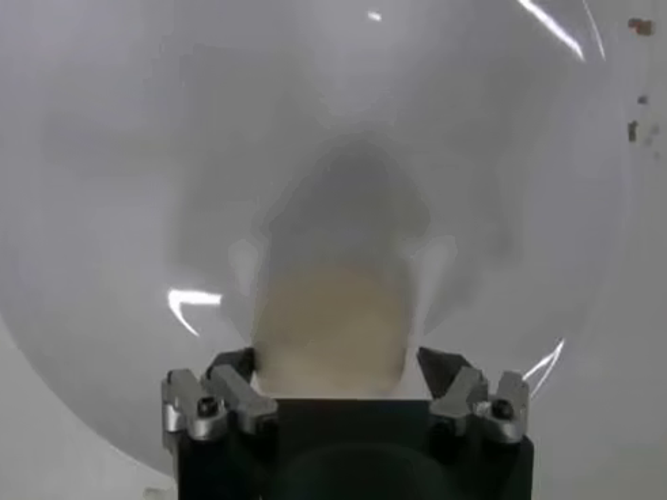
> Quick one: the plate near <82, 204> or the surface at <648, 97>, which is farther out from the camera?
The surface at <648, 97>
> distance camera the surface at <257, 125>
22.6 centimeters
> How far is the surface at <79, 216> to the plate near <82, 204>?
0.6 centimeters
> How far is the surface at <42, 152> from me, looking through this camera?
20.8 centimeters
